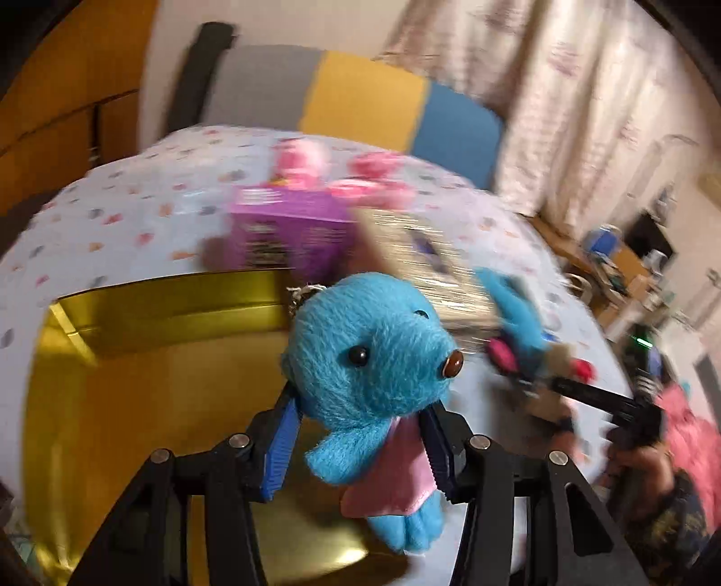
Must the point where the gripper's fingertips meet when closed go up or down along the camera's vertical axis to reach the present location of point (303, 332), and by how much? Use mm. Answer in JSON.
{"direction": "up", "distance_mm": 28}

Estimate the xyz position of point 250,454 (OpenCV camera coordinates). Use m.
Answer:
(-0.032, 0.041, 0.070)

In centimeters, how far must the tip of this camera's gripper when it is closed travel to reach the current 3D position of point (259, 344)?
16.9

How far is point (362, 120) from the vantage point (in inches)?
30.50

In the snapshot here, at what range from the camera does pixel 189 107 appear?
27.01 inches

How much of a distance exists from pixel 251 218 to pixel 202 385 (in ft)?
0.521

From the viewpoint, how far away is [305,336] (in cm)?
9.8

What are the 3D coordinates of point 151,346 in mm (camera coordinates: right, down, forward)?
(-206, 32, 219)

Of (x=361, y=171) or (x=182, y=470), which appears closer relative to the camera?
(x=182, y=470)

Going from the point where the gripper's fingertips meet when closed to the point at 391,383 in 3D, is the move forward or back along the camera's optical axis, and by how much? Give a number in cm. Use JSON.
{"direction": "back", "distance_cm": 4.5}

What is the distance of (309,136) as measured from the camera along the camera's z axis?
0.669m

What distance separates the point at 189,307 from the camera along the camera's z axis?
0.246m

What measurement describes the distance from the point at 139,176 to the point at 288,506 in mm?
625

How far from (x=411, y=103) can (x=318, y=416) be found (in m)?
1.034

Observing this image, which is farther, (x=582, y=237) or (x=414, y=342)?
(x=582, y=237)

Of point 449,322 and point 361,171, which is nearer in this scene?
point 449,322

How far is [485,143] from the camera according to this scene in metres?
0.847

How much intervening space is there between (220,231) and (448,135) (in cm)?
89.1

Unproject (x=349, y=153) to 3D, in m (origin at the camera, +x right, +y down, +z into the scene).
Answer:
(-0.026, -0.438, 0.666)

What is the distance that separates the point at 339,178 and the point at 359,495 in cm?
61.3

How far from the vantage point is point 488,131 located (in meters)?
0.820

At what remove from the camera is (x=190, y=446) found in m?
0.180

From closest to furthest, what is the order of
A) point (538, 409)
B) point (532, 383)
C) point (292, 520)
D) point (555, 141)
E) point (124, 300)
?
point (292, 520)
point (124, 300)
point (538, 409)
point (532, 383)
point (555, 141)

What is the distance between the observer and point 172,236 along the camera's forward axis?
1.036 feet

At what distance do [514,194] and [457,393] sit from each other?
1063 millimetres

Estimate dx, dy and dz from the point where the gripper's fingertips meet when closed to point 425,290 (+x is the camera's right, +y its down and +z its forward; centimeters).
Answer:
(5.6, -5.5, 9.7)

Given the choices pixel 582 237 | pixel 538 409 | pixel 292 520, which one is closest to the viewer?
pixel 292 520
